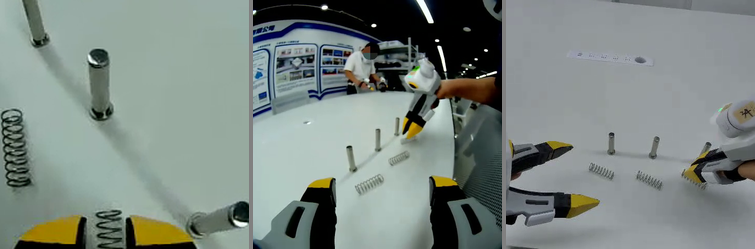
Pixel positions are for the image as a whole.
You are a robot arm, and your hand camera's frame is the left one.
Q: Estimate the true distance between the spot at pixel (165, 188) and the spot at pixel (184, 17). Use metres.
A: 0.166 m.
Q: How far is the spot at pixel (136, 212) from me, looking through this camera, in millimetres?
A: 150 mm.
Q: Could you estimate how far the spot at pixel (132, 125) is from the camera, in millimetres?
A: 177 mm.
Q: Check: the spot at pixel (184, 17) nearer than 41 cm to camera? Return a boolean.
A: True
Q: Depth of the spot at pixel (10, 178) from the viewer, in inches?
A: 6.0 in.
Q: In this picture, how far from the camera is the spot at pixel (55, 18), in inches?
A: 8.8 in.
